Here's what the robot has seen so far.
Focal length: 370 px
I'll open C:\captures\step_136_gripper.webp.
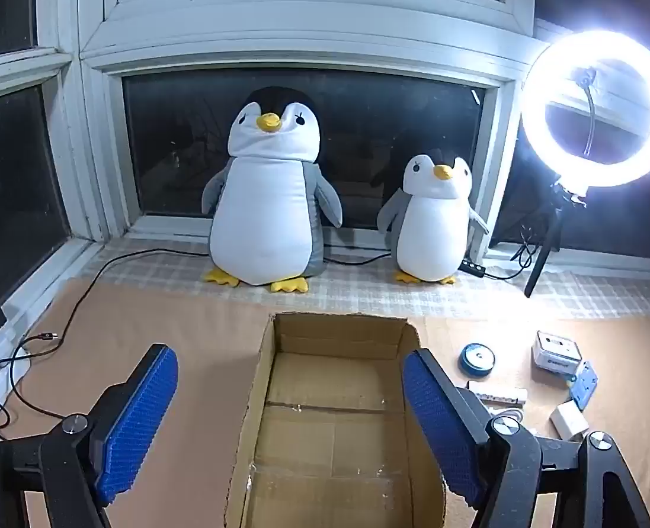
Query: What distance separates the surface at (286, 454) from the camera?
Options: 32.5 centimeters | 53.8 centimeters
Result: 32.5 centimeters
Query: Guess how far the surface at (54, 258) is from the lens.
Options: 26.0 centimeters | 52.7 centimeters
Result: 52.7 centimeters
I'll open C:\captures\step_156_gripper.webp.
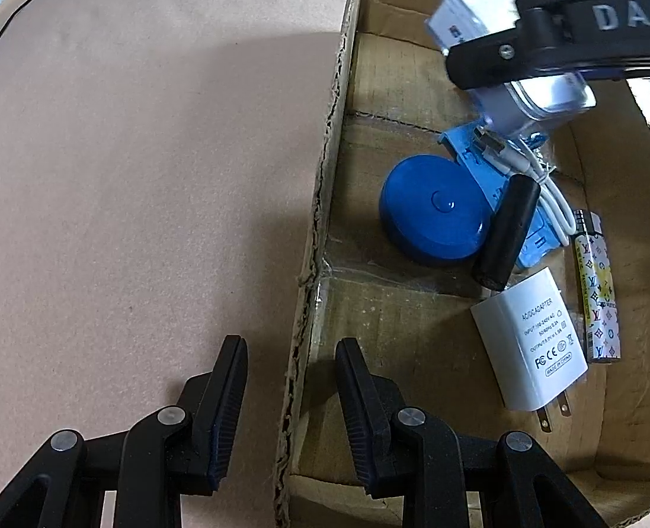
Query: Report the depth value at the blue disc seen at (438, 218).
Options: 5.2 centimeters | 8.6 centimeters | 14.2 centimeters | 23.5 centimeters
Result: 14.2 centimeters
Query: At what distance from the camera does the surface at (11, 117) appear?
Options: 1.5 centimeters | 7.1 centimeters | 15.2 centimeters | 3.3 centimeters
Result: 15.2 centimeters
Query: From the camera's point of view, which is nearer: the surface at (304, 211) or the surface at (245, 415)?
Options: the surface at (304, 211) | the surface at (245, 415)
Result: the surface at (245, 415)
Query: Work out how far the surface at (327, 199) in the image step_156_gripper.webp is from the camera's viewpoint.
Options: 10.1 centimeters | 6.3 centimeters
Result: 10.1 centimeters
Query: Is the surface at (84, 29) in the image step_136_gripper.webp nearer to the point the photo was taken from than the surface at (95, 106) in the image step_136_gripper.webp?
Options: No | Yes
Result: Yes
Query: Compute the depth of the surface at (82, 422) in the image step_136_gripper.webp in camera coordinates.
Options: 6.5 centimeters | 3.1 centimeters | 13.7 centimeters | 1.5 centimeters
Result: 6.5 centimeters
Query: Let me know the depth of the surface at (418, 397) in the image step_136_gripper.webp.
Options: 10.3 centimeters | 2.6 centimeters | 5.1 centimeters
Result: 10.3 centimeters
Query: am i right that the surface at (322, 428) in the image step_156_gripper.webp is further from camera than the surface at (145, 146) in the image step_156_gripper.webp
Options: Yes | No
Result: No
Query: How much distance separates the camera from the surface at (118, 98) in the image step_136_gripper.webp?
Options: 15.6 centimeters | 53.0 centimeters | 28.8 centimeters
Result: 53.0 centimeters
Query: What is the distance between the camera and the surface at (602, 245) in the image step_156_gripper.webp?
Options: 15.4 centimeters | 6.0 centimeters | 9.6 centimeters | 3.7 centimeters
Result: 15.4 centimeters
